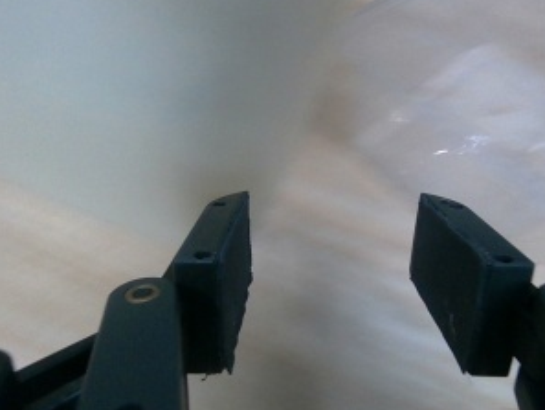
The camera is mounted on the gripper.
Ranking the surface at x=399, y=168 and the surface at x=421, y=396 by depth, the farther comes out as the surface at x=399, y=168.
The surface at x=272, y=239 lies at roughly 17.3 centimeters from the camera.
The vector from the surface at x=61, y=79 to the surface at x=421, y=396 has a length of 22.4 centimeters.
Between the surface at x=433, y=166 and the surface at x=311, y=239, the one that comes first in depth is the surface at x=311, y=239.
